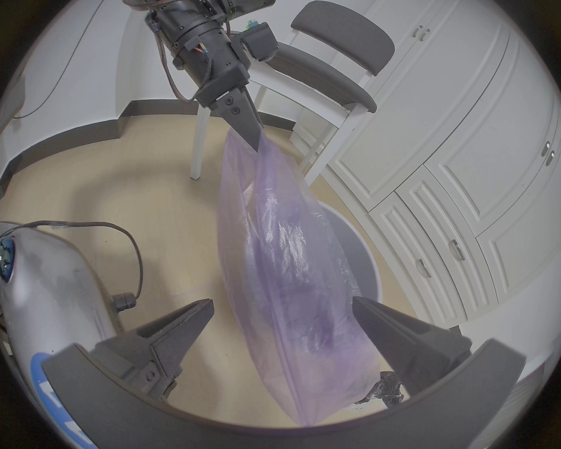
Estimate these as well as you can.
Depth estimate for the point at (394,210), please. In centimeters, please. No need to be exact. Approximately 63 centimeters
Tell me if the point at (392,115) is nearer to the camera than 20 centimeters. No
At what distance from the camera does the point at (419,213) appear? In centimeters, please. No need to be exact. Approximately 53 centimeters
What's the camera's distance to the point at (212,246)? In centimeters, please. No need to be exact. Approximately 38 centimeters
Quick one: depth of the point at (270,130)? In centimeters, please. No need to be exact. Approximately 105 centimeters
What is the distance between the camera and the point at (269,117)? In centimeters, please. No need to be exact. Approximately 104 centimeters
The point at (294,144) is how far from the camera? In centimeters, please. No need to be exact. Approximately 104 centimeters
